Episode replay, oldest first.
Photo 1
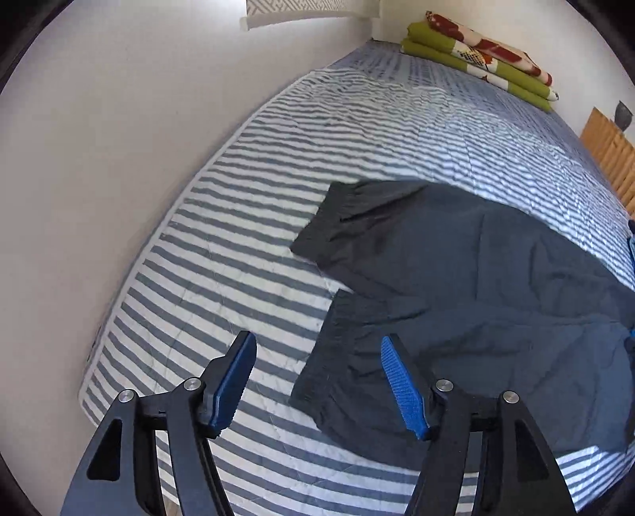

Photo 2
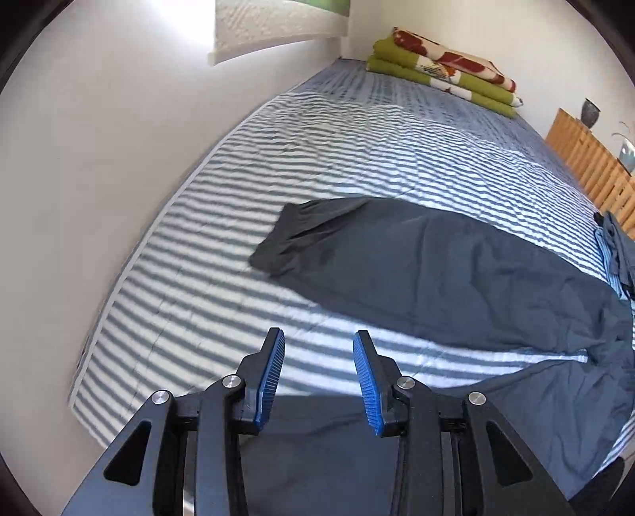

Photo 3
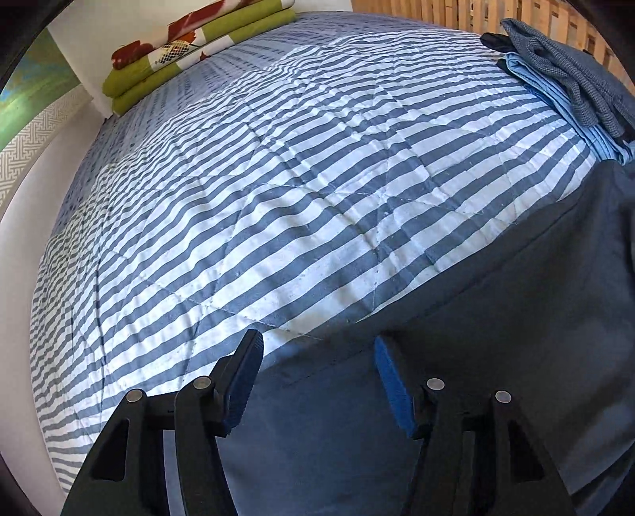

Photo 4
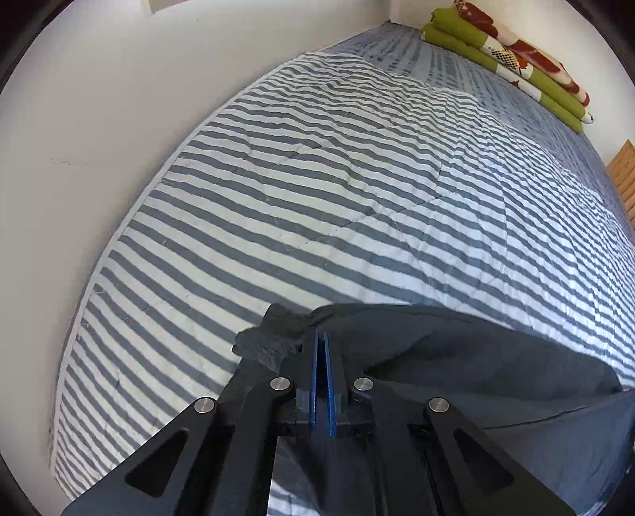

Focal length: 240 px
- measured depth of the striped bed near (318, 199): 23.2cm
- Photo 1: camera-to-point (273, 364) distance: 19.9cm
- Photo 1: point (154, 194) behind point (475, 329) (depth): 7.3cm
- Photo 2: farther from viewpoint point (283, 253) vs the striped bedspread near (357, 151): the striped bedspread near (357, 151)
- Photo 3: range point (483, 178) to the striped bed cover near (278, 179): 15.2cm
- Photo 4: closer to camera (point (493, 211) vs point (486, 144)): point (493, 211)
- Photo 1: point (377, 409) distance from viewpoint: 17.6cm
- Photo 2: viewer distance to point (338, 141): 44.5cm
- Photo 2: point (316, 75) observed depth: 80.6cm
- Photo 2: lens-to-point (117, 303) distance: 25.3cm
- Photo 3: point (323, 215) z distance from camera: 15.3cm
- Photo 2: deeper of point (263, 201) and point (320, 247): point (263, 201)
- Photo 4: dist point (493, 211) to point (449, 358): 19.7cm
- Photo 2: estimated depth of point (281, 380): 22.0cm
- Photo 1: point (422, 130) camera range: 36.3cm
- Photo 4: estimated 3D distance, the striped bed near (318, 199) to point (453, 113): 32.8cm
